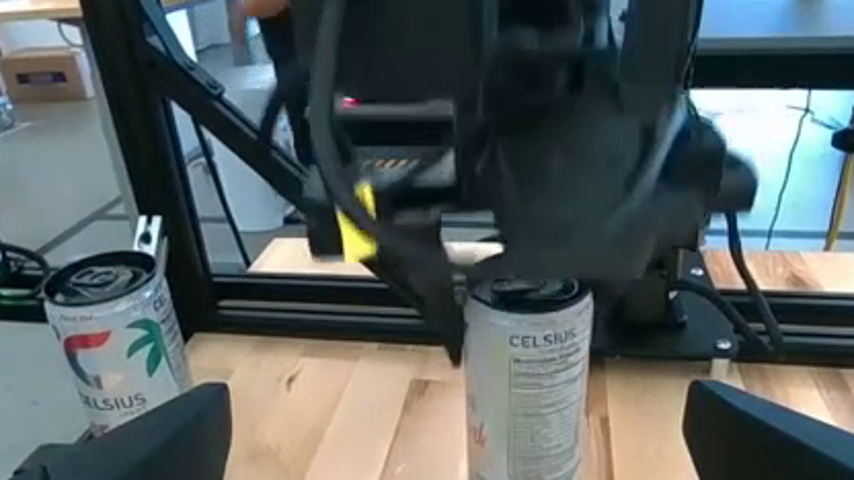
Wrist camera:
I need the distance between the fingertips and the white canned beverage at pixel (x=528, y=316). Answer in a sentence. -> The separation between the fingertips and the white canned beverage at pixel (x=528, y=316) measures 15.8 cm.
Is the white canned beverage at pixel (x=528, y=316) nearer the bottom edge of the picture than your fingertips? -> No.
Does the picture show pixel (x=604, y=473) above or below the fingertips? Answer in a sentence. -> In the picture, pixel (x=604, y=473) is below the fingertips.
